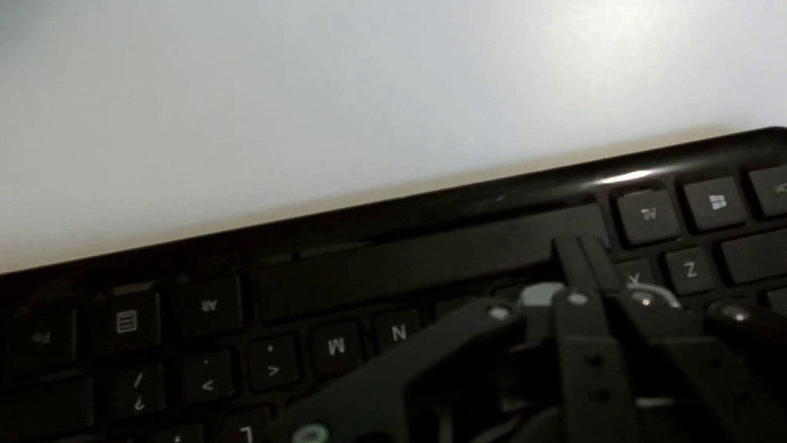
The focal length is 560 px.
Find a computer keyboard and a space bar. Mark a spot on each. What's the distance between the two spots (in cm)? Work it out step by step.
Computer keyboard: pixel (151, 346), depth ≈ 16.6 cm
Space bar: pixel (311, 285), depth ≈ 17.3 cm
Difference in the image plane ≈ 4.8 cm
Depth difference = 17.3 − 16.6 = 0.7 cm
Straight-line distance = √(difference in the image plane² + depth difference²) = √(4.8² + 0.7²) = 4.9 cm
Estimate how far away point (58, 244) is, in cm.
18.8
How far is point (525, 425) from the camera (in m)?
0.09
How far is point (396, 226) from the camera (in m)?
0.18
